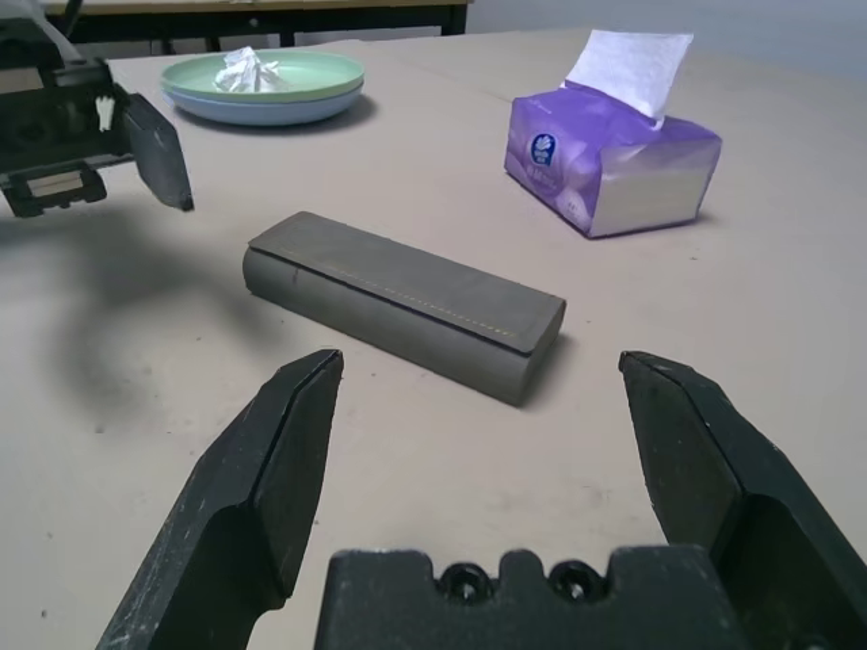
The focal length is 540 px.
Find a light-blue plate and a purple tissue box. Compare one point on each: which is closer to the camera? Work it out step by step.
Light-blue plate: pixel (245, 114), depth ≈ 44.9 cm
Purple tissue box: pixel (615, 169), depth ≈ 33.0 cm
Comparison: 33.0 < 44.9
Answer: purple tissue box
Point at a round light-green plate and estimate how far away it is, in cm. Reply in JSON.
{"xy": [317, 75], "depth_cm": 57.4}
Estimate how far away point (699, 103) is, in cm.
68.1
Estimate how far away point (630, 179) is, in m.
0.337
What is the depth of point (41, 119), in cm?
20.0
